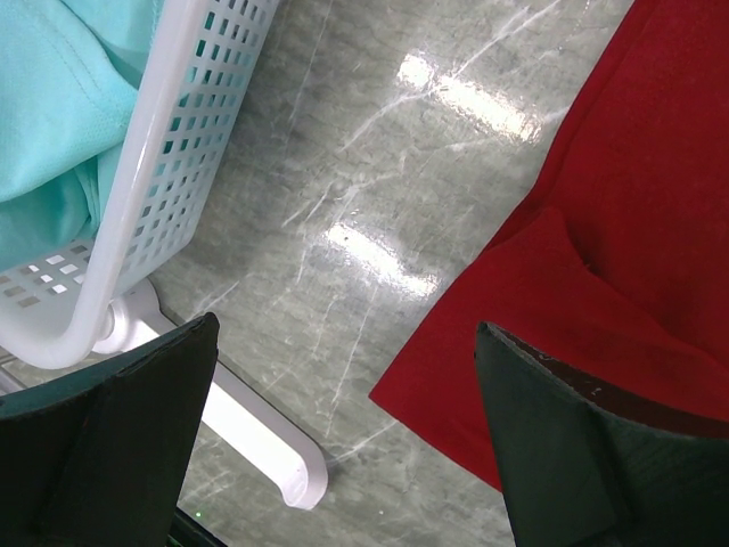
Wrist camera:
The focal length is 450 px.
The distance between the lens and the point at [571, 35] is 7.7 in.
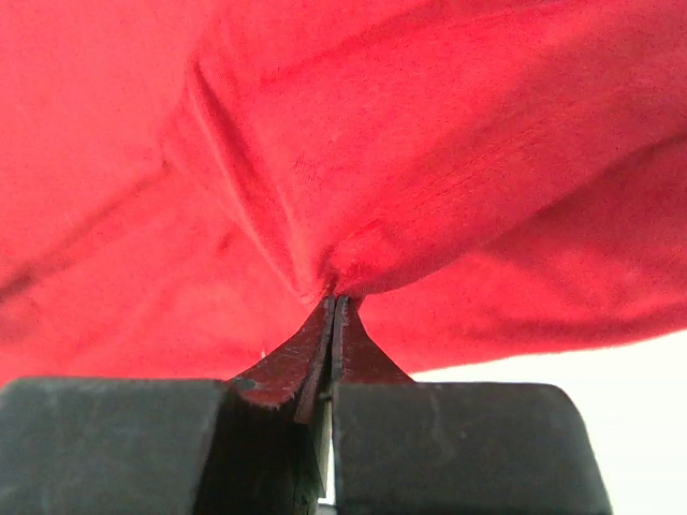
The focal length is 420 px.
The distance between the lens and the point at [227, 273] is 8.6 in.
